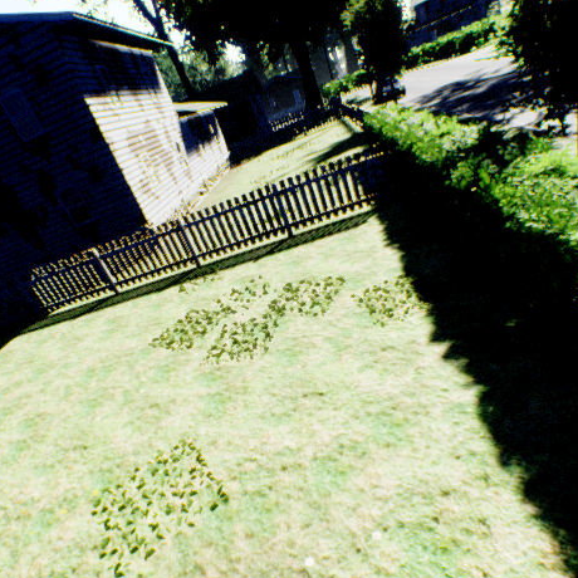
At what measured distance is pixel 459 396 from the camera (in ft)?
15.6

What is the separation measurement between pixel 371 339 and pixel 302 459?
2.38 meters

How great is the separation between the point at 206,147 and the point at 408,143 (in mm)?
21255

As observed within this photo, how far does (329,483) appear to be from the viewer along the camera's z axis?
424 centimetres

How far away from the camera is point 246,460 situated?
193 inches

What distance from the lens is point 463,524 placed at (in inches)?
136

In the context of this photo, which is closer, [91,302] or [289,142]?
[91,302]

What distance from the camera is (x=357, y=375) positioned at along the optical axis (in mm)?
5702

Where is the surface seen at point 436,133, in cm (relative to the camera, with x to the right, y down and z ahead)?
(318, -333, 923)

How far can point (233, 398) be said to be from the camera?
614 cm

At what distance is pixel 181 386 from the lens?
22.8ft

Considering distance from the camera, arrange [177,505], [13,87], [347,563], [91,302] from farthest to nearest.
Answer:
1. [13,87]
2. [91,302]
3. [177,505]
4. [347,563]

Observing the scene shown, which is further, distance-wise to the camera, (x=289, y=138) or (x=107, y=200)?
(x=289, y=138)

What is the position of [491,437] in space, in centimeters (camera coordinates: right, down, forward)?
(209, 155, 414)

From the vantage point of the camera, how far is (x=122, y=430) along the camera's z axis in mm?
6347

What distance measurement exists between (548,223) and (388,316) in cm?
284

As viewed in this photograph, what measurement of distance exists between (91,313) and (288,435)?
32.4ft

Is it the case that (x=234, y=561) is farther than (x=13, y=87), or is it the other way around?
(x=13, y=87)

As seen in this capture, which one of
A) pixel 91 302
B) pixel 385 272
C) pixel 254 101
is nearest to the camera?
pixel 385 272

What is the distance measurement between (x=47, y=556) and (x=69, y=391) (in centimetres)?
423

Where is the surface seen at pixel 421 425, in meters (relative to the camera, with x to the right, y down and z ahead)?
(1.51, 1.57, 4.56)

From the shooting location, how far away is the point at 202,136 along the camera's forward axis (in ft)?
93.3

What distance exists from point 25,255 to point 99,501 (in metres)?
16.0
